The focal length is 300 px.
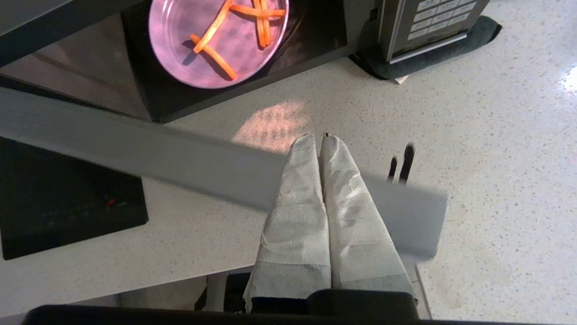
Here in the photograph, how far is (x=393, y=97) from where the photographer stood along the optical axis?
1.401 ft

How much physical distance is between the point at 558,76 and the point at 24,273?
3.001 ft

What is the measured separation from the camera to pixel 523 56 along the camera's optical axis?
394mm

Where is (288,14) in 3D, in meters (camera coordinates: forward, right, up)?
(0.403, 0.000, 0.198)

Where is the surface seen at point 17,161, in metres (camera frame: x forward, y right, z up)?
(0.577, -0.530, 0.001)

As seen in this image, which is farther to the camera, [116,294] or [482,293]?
[116,294]

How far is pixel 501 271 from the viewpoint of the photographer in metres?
0.383

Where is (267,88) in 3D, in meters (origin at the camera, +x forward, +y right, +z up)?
(0.467, -0.033, 0.114)

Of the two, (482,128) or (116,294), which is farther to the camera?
(116,294)

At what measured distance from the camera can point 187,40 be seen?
421 millimetres

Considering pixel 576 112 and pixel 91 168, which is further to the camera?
pixel 91 168

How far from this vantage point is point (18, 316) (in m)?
0.543

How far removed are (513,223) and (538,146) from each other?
0.105 meters

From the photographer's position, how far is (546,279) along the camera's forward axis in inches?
14.67

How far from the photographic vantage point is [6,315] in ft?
1.821

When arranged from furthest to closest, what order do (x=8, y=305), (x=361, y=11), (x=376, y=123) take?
(x=8, y=305) → (x=376, y=123) → (x=361, y=11)

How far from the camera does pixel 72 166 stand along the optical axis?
0.543 m

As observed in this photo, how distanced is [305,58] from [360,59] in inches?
3.15

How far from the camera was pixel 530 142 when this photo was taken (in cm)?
38.6

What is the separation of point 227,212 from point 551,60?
1.611 ft

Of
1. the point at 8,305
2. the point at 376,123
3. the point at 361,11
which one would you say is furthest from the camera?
the point at 8,305

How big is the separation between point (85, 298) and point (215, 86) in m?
0.441
